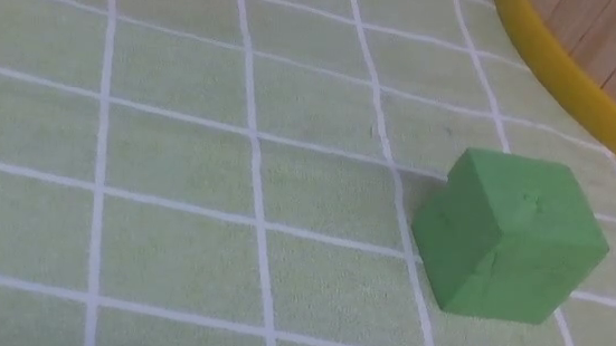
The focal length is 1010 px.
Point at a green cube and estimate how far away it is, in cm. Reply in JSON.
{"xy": [510, 241], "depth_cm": 27.5}
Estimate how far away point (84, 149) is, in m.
0.291
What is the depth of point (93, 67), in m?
0.317
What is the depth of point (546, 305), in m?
0.296
